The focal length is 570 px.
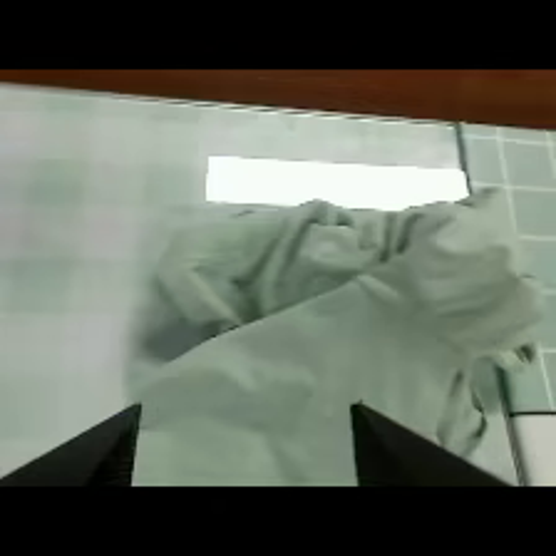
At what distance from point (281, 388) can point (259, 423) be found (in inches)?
1.06

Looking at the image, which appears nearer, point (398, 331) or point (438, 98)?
point (398, 331)

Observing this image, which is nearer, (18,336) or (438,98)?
(18,336)

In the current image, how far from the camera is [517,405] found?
16.70 inches

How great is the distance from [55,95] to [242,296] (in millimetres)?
219

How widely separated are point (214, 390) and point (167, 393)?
0.101 ft

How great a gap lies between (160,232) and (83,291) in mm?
71

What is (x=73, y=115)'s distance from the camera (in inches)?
17.26

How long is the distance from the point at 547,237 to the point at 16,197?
0.432 m

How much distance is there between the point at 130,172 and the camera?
1.404 ft

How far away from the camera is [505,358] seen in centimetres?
41.5

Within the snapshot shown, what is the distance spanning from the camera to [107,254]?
399mm

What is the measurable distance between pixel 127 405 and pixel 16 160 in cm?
19.8

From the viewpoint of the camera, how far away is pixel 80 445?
0.155 m

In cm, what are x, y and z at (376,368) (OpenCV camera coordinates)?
(9.0, 3.9, 38.0)

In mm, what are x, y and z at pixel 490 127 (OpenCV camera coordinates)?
(230, -169, 528)

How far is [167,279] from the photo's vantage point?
401 mm

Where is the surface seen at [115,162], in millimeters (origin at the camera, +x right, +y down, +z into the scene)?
(-95, -111, 429)

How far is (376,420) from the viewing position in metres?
0.177

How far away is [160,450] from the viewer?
0.361 m
